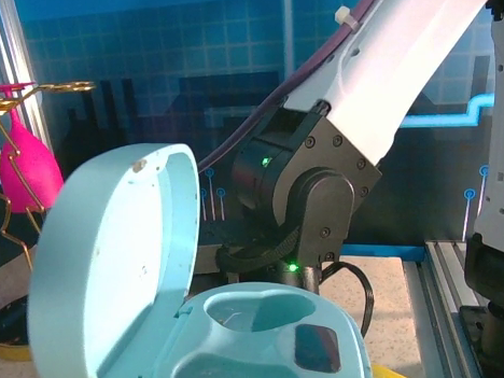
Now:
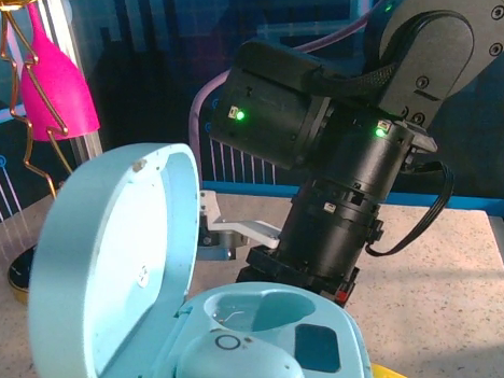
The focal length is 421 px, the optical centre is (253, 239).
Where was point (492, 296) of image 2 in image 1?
[397, 329]
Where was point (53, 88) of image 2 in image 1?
[28, 169]
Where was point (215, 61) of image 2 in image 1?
[169, 136]
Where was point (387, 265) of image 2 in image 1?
hidden
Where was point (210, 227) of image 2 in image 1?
hidden
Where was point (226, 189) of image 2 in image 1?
hidden
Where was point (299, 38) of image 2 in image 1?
[239, 118]
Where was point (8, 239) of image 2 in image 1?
out of view
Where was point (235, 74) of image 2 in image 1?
hidden
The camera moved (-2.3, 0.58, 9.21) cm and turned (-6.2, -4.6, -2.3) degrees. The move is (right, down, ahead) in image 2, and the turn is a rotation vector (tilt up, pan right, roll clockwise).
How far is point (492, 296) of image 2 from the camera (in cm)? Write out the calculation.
Same point in image 1: (397, 329)
Lens distortion: small
With the camera's turn undone = (397, 329) rotated by (6.2, 4.6, 2.3) degrees = (430, 291)
Parallax in x = 430 − 492 = -62 px
Pixels from centre = 430 − 253 = 177 px
Depth = (focal length × move right − pixels from centre × move ahead) / parallax = (421 × (-2.3) − 177 × 9.21) / (-62) = (-968.3 − 1630.17) / (-62) = -2598.47 / (-62) = 41.9 cm
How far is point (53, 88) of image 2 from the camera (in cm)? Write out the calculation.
Same point in image 1: (28, 169)
Lens distortion: small
With the camera's turn undone = (28, 169) rotated by (6.2, 4.6, 2.3) degrees = (69, 117)
Parallax in y = 117 − 88 = 29 px
Pixels from centre = 117 − 239 = -122 px
Depth = (focal length × move down − pixels from centre × move ahead) / parallax = (421 × 0.58 − (-122) × 9.21) / 29 = (244.18 − (-1123.62)) / 29 = 1367.8 / 29 = 47.2 cm
